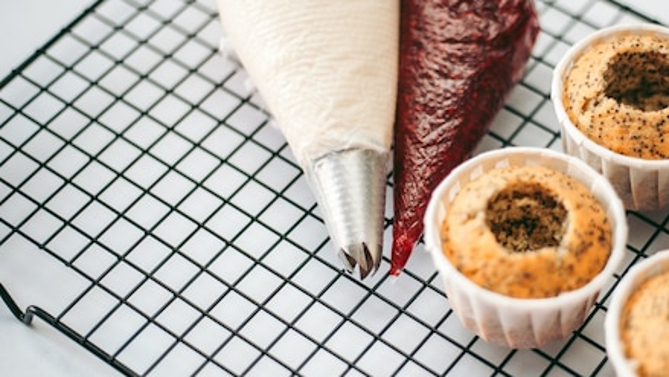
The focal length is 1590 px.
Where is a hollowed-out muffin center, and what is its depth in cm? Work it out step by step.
Position in the image: (526, 217)
Edge pixels: (488, 211), (566, 225)
Apparent size = sqrt((566 - 488)^2 + (225 - 211)^2) = 79 px
Actual size ≈ 2.8 cm
Distance = focal length * actual size / apparent size = 1590 * 2.8 / 79 = 56.4 cm
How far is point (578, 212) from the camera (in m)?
0.557
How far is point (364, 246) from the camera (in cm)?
59.6
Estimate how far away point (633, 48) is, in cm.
60.0
